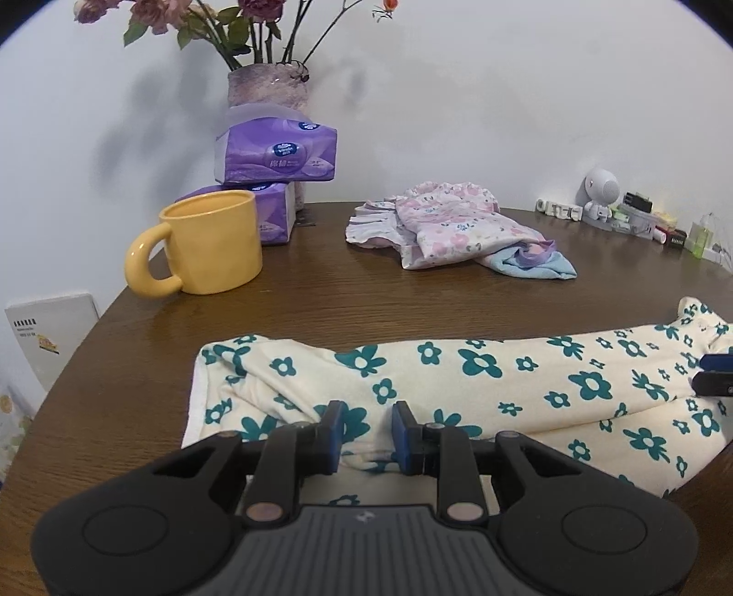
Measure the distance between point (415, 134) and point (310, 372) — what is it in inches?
21.16

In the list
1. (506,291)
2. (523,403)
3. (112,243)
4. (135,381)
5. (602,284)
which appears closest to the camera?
(523,403)

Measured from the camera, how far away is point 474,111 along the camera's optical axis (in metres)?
0.519

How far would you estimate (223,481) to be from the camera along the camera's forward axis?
0.073 metres

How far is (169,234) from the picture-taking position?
252 mm

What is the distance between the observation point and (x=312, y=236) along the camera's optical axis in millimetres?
415

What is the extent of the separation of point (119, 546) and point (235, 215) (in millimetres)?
275

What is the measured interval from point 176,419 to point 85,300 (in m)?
0.734

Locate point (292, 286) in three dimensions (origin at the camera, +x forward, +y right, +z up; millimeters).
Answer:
(305, -68, 42)

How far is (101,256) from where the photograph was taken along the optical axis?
1.871ft

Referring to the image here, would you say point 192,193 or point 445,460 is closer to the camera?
point 445,460

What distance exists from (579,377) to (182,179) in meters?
0.666

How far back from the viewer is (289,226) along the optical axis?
38.3 cm

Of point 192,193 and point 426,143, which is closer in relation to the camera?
point 192,193

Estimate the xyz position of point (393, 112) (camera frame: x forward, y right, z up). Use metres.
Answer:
(0.513, 0.048, 0.390)

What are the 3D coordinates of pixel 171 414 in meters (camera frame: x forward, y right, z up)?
(0.174, -0.116, -0.048)

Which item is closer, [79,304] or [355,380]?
[355,380]

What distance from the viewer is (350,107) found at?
19.67 inches

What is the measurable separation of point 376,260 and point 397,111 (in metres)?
0.355

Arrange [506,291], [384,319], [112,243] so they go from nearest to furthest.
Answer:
[384,319] < [506,291] < [112,243]

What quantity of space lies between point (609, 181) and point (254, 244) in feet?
2.338

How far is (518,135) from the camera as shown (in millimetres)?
548

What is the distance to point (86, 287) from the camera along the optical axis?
60.2 cm
